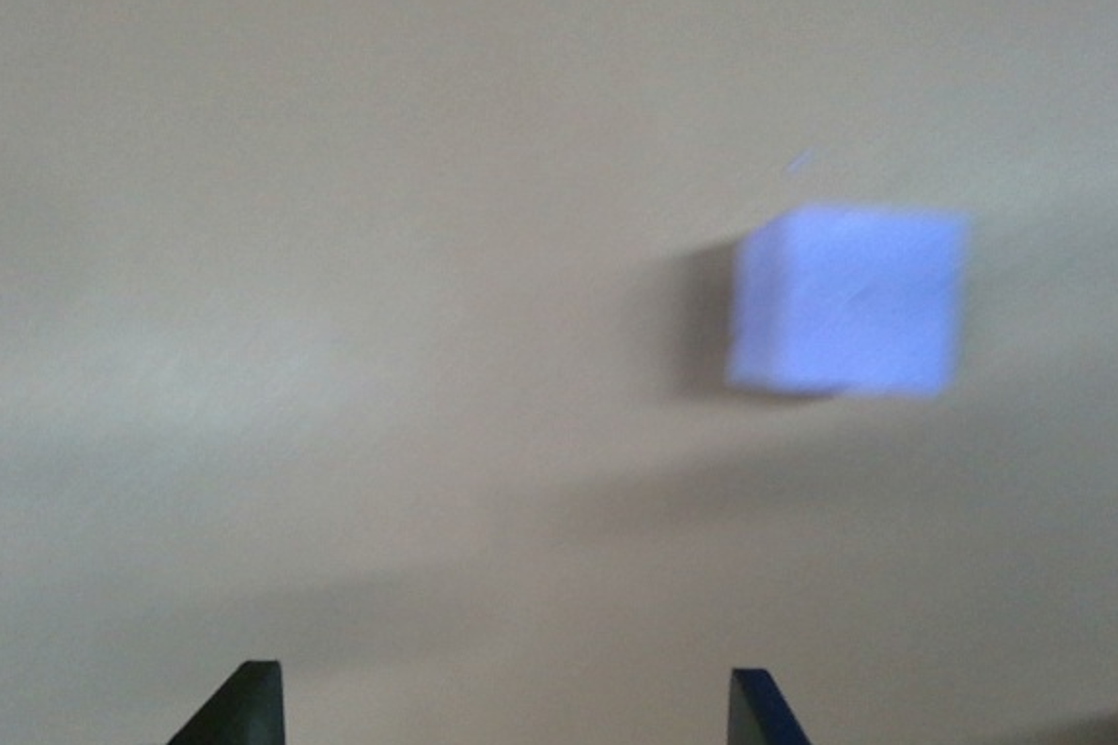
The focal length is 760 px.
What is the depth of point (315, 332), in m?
0.315
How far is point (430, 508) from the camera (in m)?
0.322
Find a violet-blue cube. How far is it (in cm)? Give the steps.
Location: (845, 287)
Edge pixels: (734, 294), (958, 308)
Apparent size = √((958 - 734)² + (308 - 294)²) = 224 px
True size ≈ 7.9 cm
Distance from the camera = focal length × true size / apparent size = 760 × 7.9 / 224 = 26.8 cm
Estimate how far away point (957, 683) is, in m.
0.329
